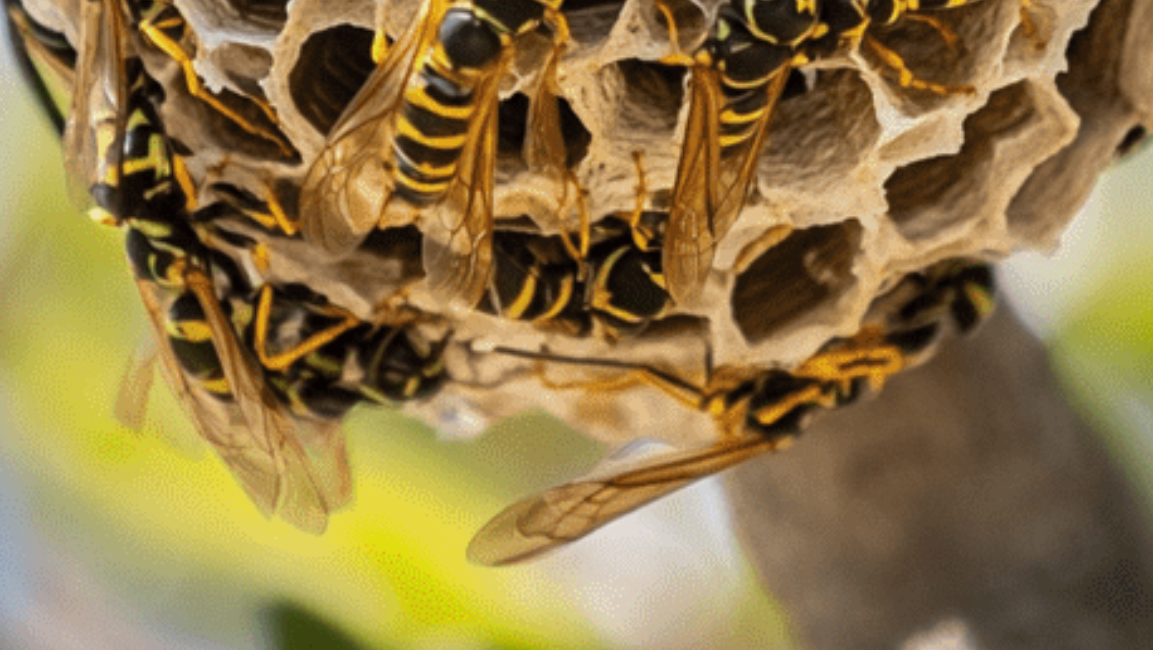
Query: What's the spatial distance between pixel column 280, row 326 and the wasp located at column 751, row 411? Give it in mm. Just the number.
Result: 21
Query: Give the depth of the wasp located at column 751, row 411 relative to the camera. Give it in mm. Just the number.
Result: 171
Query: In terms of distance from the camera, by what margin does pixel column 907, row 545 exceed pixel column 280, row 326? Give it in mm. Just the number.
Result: 42
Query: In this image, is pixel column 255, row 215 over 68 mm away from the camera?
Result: yes
